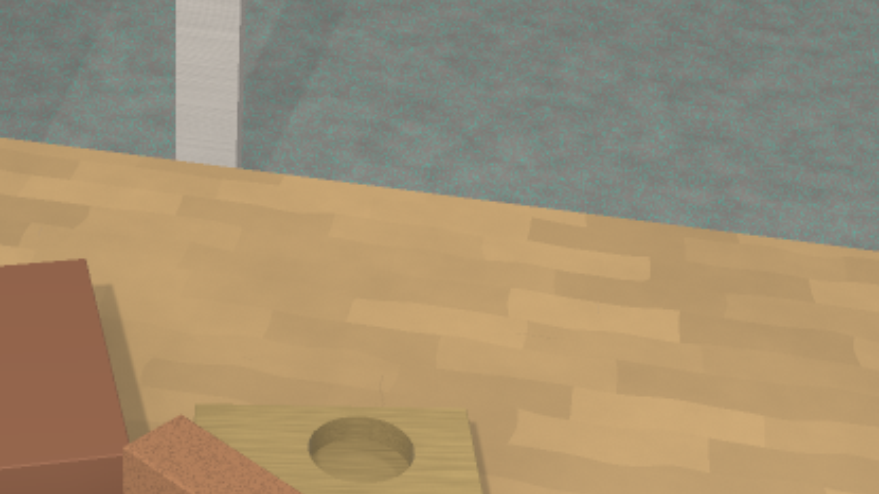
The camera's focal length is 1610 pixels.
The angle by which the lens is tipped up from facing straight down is 59 degrees.
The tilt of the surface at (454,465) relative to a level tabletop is 0 degrees.
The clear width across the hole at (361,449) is 4 centimeters.
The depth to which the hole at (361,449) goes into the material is 1 centimeter.
